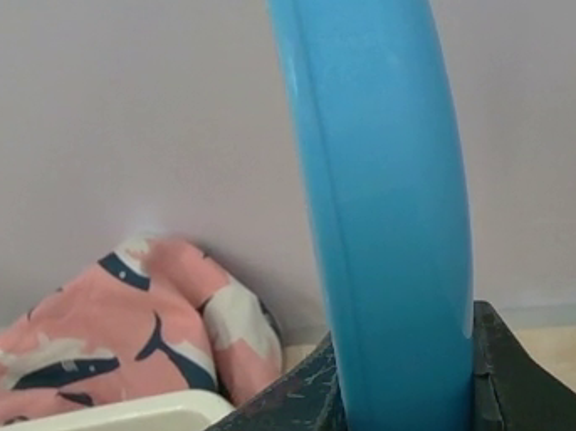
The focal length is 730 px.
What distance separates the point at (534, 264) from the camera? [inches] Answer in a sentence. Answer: The distance between the lens and the point at (534, 264) is 22.8 in.
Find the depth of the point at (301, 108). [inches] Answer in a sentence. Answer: The range from the camera to the point at (301, 108) is 3.4 in.
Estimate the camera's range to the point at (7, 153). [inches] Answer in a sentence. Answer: The range from the camera to the point at (7, 153) is 24.9 in.
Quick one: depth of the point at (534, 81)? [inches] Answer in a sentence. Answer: In camera coordinates, the point at (534, 81) has a depth of 18.2 in.
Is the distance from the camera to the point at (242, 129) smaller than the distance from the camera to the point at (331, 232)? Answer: No
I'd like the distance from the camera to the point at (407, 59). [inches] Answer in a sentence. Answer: By my estimate, the point at (407, 59) is 3.4 in from the camera.
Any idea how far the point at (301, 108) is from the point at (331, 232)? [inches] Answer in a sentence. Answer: The distance separating the point at (301, 108) and the point at (331, 232) is roughly 0.6 in.
